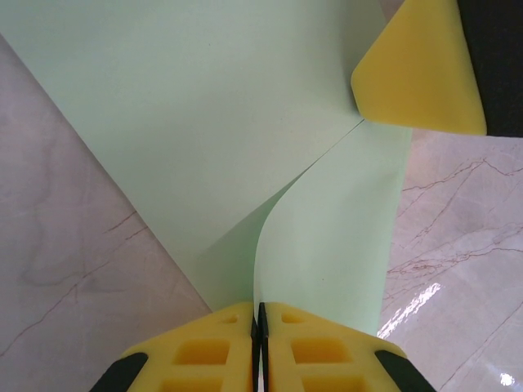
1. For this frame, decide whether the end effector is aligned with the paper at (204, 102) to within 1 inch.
Nope
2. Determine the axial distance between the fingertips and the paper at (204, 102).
0.7 inches
